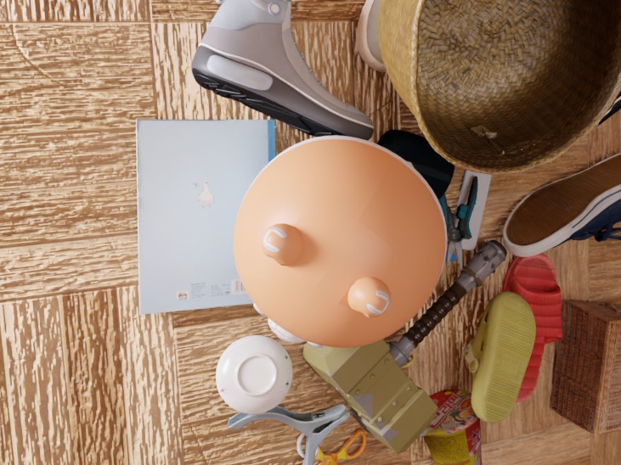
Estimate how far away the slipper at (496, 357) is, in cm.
115.8
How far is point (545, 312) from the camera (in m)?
1.194
